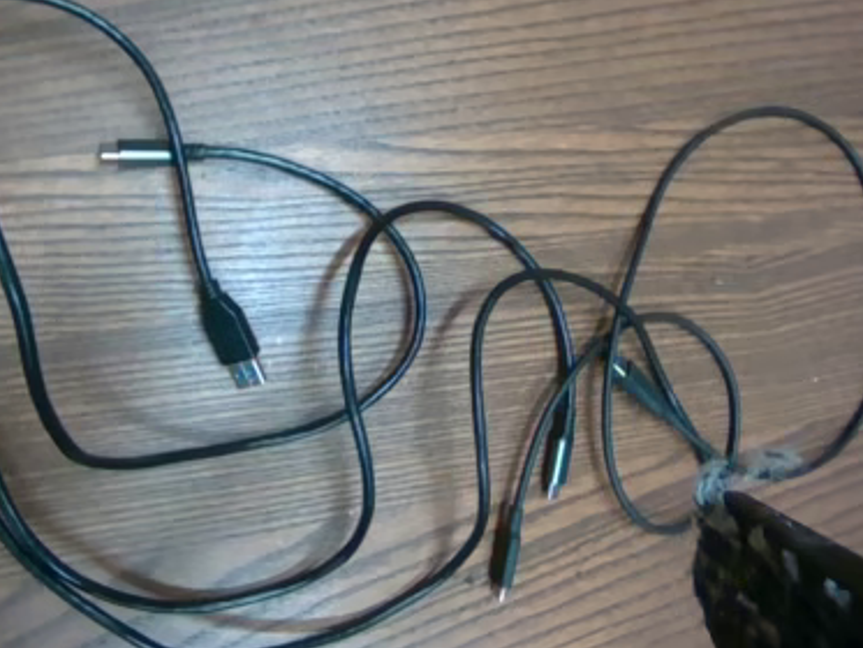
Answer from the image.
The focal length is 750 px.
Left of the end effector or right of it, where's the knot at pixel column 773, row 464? right
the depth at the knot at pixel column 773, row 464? 380 mm
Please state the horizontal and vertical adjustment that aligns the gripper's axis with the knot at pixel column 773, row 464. right 221 mm and down 191 mm
